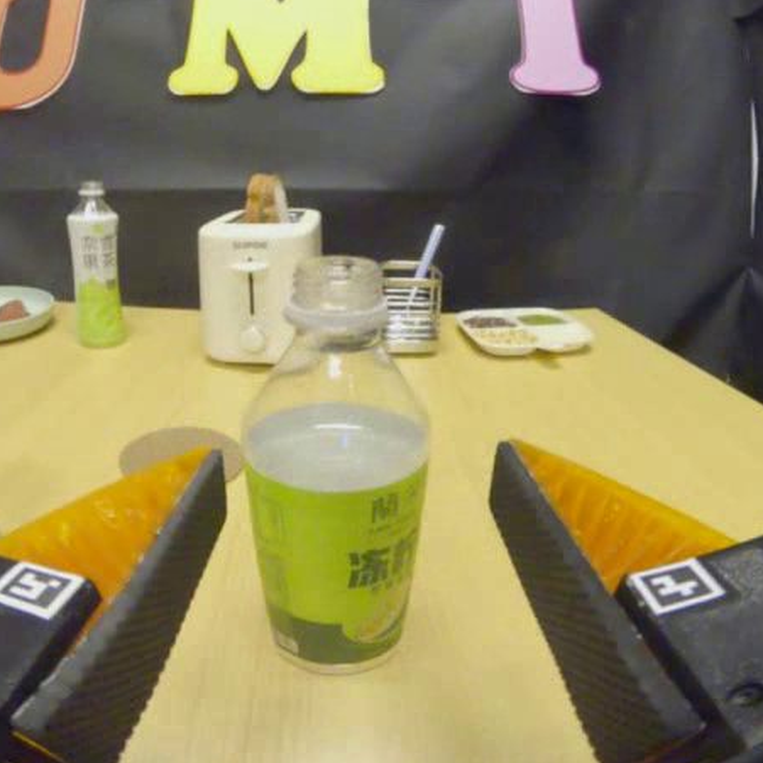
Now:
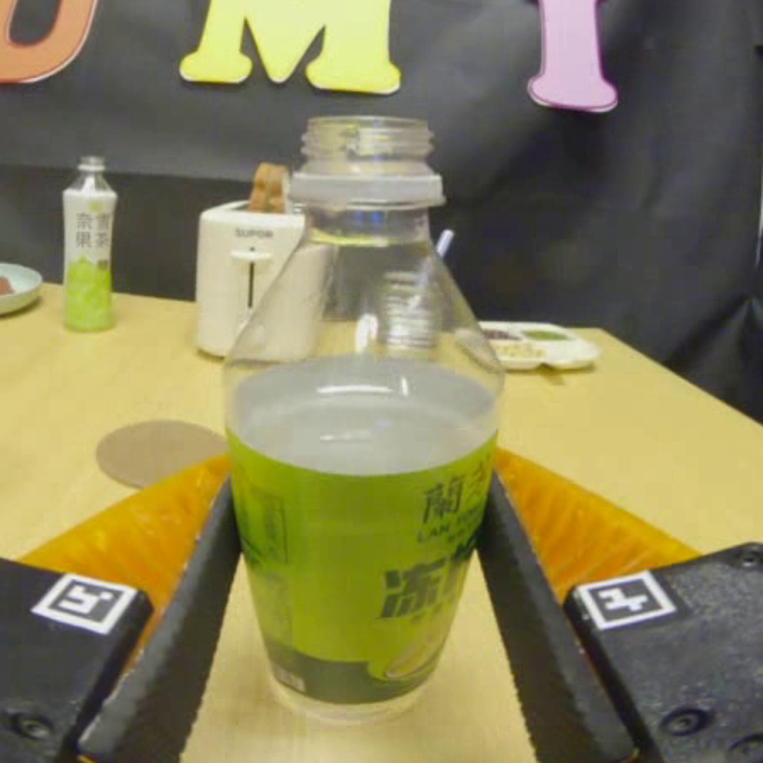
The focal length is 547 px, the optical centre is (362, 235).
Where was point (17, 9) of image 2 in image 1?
[4, 36]
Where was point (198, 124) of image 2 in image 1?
[191, 136]
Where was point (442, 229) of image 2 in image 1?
[431, 225]
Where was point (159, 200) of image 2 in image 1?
[160, 213]
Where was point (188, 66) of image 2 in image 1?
[176, 81]
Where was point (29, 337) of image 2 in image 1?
[48, 357]
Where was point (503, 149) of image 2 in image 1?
[490, 139]
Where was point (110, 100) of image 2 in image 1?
[103, 119]
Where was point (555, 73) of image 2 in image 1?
[536, 60]
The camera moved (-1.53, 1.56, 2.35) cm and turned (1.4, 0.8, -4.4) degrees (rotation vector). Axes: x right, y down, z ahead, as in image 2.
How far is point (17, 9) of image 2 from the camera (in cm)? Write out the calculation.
Same point in image 1: (4, 36)
Lens distortion: too large to triangulate
Depth by eye ≈ 71.8 cm
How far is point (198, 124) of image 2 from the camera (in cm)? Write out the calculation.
Same point in image 1: (191, 136)
Lens distortion: too large to triangulate
Depth by eye ≈ 76.7 cm
